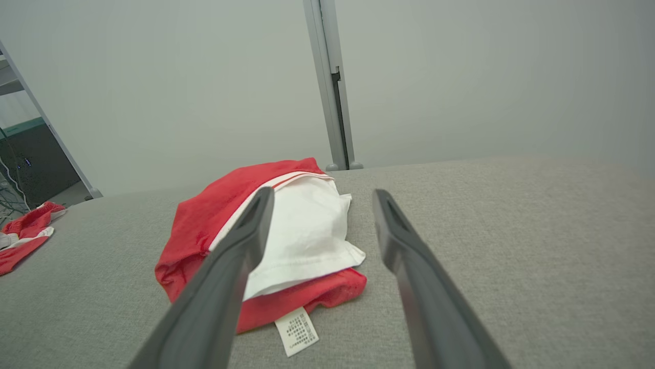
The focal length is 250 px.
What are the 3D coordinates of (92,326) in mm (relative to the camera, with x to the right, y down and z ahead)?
(-220, 137, 223)

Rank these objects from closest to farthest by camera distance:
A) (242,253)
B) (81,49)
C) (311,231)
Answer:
(242,253)
(311,231)
(81,49)

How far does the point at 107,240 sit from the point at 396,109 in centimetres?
62.2

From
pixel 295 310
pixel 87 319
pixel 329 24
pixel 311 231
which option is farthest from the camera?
pixel 329 24

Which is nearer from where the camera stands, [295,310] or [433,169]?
[295,310]

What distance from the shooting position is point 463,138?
2.064 ft

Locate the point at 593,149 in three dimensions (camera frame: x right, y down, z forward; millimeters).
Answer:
(661, -77, 583)

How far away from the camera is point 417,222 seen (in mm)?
270

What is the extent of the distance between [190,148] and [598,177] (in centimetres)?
91.4

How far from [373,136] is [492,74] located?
29.6 centimetres

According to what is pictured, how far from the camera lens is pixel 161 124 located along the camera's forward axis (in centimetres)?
75.5

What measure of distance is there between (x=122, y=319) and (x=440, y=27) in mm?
695

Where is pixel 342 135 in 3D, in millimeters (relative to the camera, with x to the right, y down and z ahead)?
(47, -128, 696)

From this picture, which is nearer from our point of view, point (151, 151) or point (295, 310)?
point (295, 310)

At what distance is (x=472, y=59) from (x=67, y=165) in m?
2.350

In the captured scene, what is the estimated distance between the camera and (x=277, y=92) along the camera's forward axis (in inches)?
25.65

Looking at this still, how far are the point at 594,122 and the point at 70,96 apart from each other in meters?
1.458

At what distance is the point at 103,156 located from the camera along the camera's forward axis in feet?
2.824

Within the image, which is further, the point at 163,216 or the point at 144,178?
the point at 144,178

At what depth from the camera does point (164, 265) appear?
0.202 m

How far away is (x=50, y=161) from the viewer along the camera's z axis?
61.04 inches

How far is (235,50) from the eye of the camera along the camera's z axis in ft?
2.014

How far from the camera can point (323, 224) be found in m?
0.222
